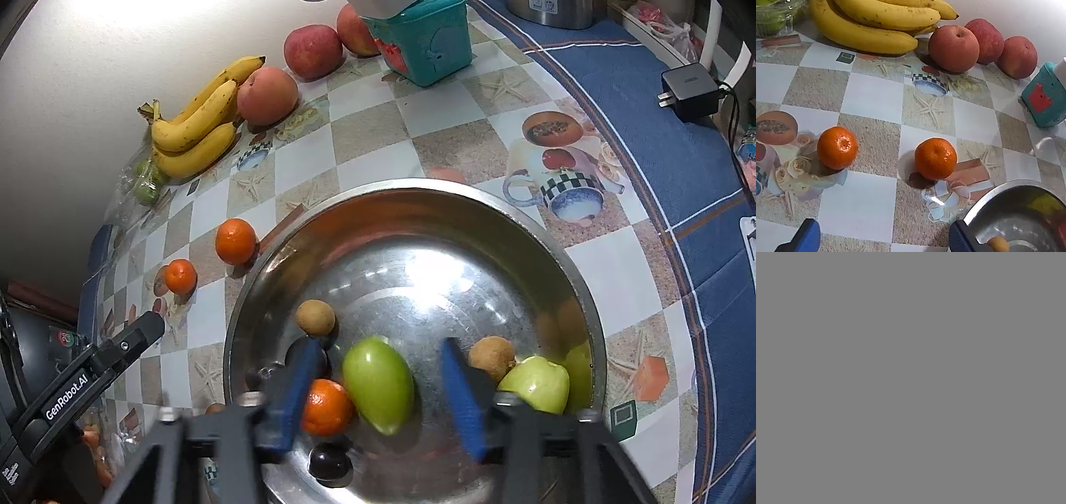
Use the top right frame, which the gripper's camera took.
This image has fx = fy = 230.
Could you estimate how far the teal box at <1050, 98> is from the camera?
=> approximately 0.301 m
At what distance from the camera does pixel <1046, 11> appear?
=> approximately 0.368 m
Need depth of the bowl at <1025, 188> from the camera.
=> approximately 0.215 m
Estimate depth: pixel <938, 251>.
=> approximately 0.183 m
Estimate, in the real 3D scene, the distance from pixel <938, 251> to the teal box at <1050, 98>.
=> approximately 0.277 m
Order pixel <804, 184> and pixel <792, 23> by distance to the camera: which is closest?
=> pixel <804, 184>
